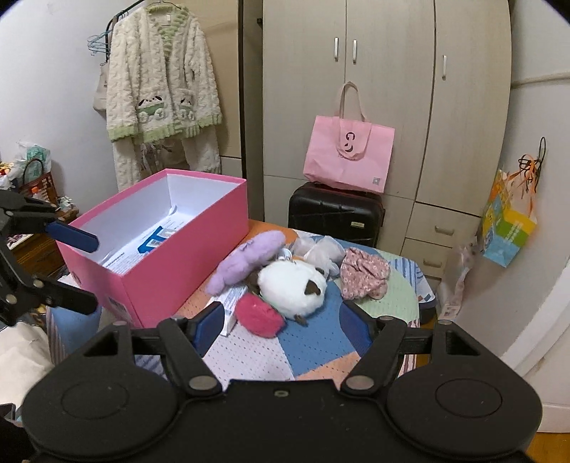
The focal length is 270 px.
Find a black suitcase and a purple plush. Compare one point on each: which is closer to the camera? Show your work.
Black suitcase: pixel (335, 214), depth ~ 94.0 cm
Purple plush: pixel (246, 256), depth ~ 33.4 cm
Depths: 33.4 < 94.0
Answer: purple plush
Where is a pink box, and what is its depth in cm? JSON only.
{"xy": [185, 260], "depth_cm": 34.2}
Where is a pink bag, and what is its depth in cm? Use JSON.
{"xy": [347, 157], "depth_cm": 90.9}
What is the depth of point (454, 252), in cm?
102.1
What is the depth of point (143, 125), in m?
0.889
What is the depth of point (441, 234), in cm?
104.5
